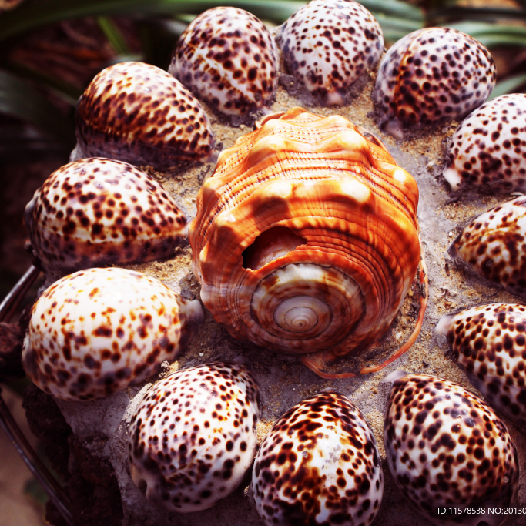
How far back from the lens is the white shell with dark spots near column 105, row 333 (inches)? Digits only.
13

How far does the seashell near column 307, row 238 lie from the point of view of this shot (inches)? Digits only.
13

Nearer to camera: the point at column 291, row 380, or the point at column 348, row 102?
point at column 291, row 380

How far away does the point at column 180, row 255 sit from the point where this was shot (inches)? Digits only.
15

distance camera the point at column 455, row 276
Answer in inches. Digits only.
15

